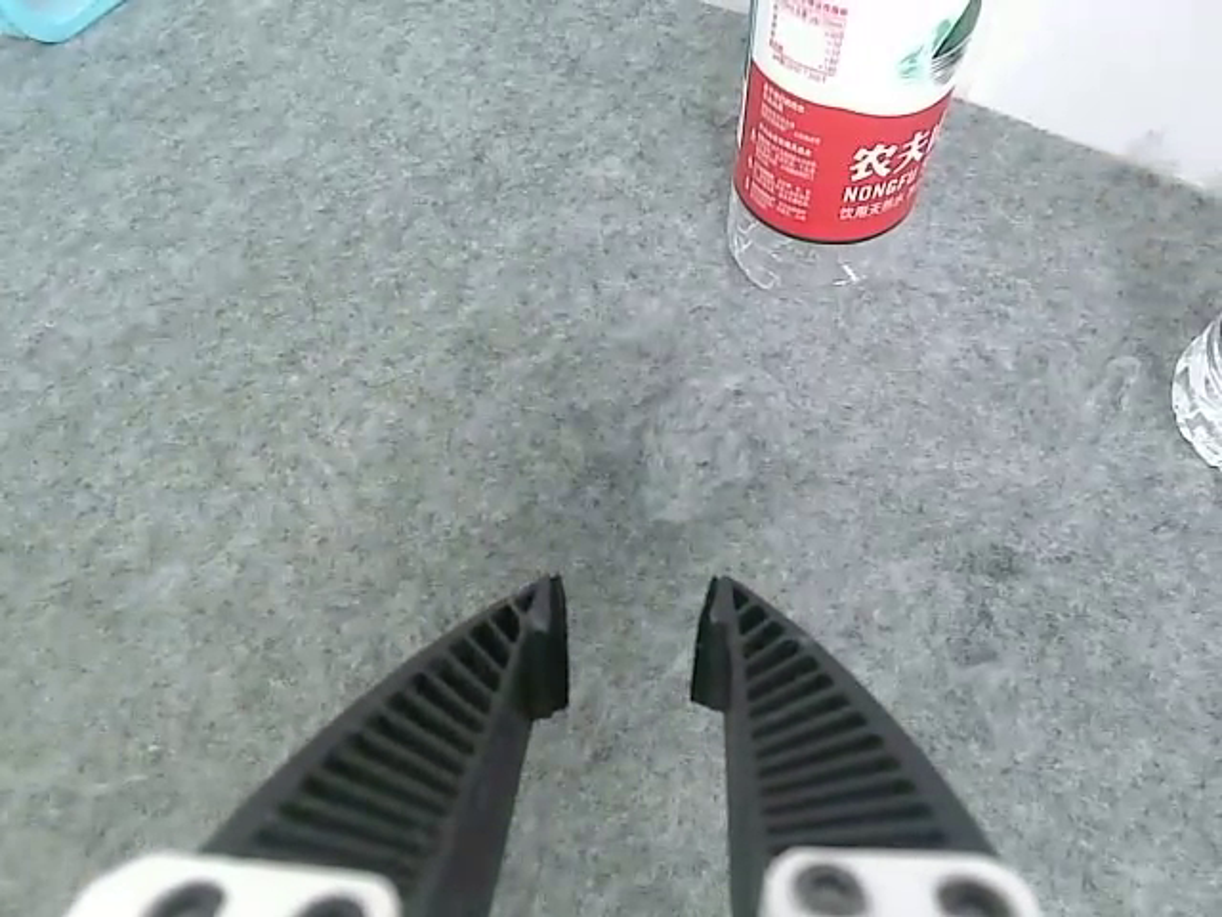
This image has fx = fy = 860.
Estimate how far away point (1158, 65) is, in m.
0.311
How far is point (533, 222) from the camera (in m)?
0.334
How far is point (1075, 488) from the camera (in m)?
0.277
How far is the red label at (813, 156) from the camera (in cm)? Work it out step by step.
Physical span ≈ 5.6 cm
Edge pixels: (741, 145), (922, 173)
Span in pixels = sqrt((922 - 741)^2 + (173 - 145)^2) = 183 px
Depth = focal length * physical span / span in pixels = 860 * 5.6 / 183 = 26.3 cm
